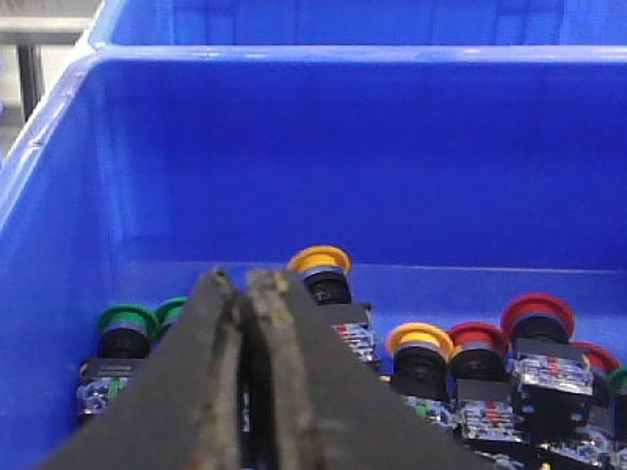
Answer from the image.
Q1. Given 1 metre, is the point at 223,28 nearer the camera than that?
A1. yes

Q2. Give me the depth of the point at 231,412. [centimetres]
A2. 8.3 centimetres

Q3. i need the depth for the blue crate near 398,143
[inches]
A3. 19.3 inches

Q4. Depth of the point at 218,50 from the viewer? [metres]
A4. 0.458 metres

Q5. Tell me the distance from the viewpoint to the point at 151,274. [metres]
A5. 0.530 metres

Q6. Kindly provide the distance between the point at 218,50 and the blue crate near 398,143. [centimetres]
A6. 12.8 centimetres

